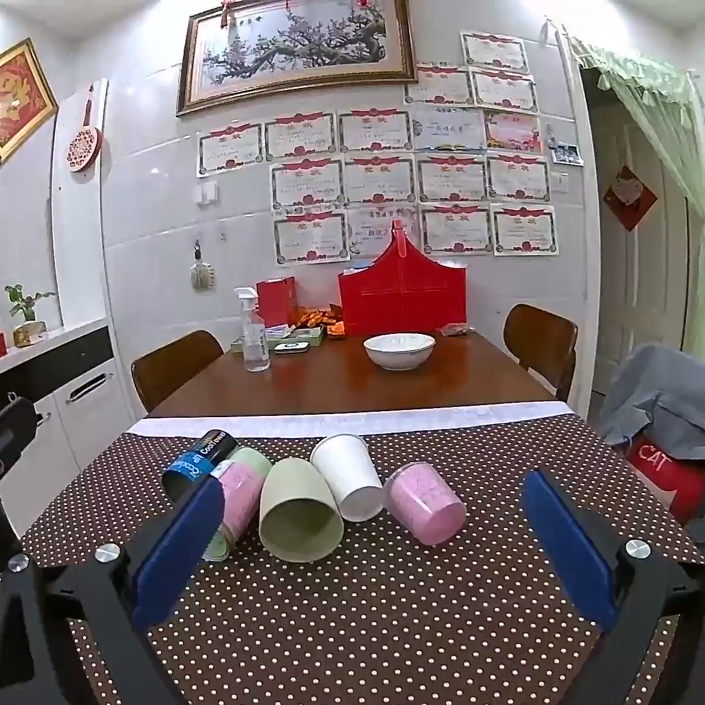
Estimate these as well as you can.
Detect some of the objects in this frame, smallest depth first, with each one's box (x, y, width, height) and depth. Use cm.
1. pink cup: [384, 463, 82, 83], 33.6 cm
2. green cup: [259, 458, 85, 105], 35.4 cm
3. pink cup: [203, 460, 62, 102], 36.1 cm
4. white paper cup: [310, 434, 73, 88], 39.2 cm
5. black and blue can: [162, 430, 76, 73], 40.0 cm
6. white bowl: [364, 333, 72, 38], 80.7 cm
7. brown wooden chair: [131, 330, 92, 82], 88.0 cm
8. clear spray bottle: [235, 287, 35, 85], 91.7 cm
9. brown wooden chair: [503, 304, 75, 98], 99.0 cm
10. red box: [339, 220, 128, 116], 115.0 cm
11. red box: [256, 276, 41, 51], 122.9 cm

